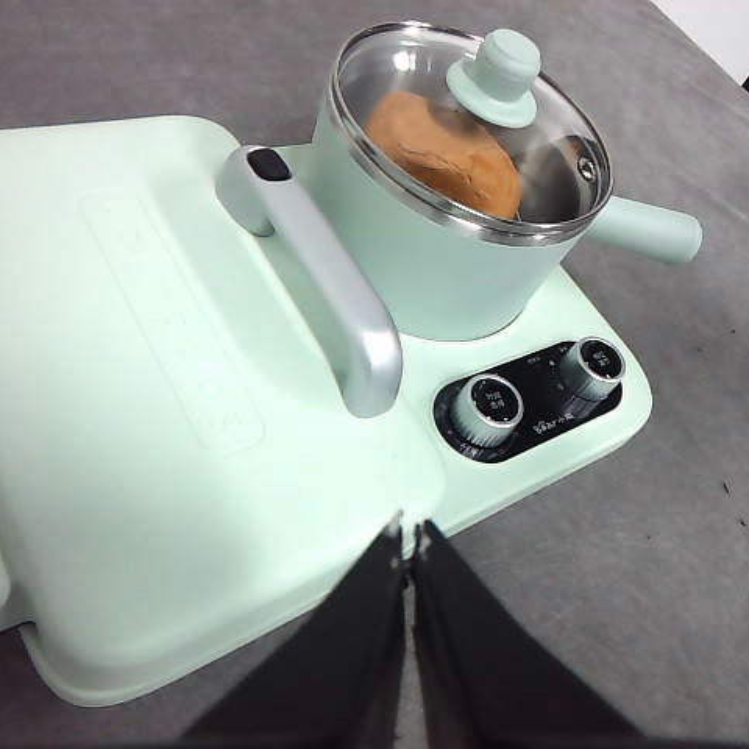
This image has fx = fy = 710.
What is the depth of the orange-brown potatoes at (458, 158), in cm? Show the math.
Physical size: about 8.9 cm
Endpoints: (373, 113), (521, 192)
Size in the image = sqrt((521 - 373)^2 + (192 - 113)^2) = 168 px
Distance = focal length * physical size / size in the image = 710 * 8.9 / 168 = 37.6 cm
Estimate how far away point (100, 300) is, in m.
0.301
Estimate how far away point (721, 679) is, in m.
0.397
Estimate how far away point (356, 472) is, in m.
0.289
